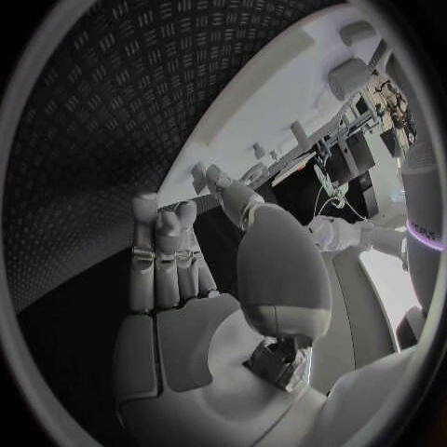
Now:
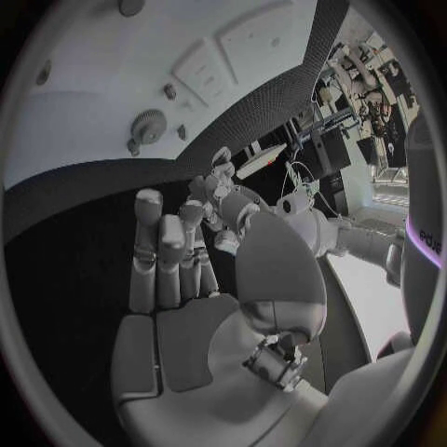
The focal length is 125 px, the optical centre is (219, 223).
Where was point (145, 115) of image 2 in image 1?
[257, 166]
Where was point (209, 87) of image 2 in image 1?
[288, 147]
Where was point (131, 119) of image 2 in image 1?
[248, 168]
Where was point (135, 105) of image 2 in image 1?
[255, 161]
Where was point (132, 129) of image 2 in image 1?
[245, 173]
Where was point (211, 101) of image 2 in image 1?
[285, 151]
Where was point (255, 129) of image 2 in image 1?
[297, 153]
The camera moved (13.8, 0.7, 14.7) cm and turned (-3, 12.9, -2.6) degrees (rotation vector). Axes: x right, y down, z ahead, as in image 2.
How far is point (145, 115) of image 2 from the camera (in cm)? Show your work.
In image 1: (257, 166)
Lens distortion: too large to triangulate
Depth ≈ 13.8 cm
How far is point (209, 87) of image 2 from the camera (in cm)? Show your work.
In image 1: (288, 147)
Lens distortion: too large to triangulate
Depth ≈ 15.4 cm
